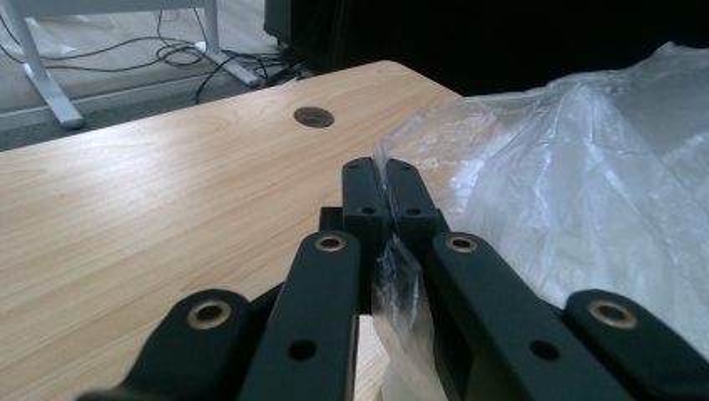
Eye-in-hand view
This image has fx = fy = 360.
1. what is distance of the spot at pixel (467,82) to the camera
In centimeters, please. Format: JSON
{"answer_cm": 123}
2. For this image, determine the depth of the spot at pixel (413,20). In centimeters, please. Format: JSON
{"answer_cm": 138}
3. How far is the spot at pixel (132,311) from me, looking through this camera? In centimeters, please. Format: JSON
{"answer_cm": 22}
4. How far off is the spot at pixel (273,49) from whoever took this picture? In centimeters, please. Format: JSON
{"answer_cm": 206}
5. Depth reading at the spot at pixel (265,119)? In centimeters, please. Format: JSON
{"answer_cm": 41}
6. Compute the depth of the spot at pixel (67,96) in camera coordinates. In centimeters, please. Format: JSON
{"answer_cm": 141}
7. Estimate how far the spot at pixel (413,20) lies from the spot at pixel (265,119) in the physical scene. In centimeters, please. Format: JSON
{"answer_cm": 119}
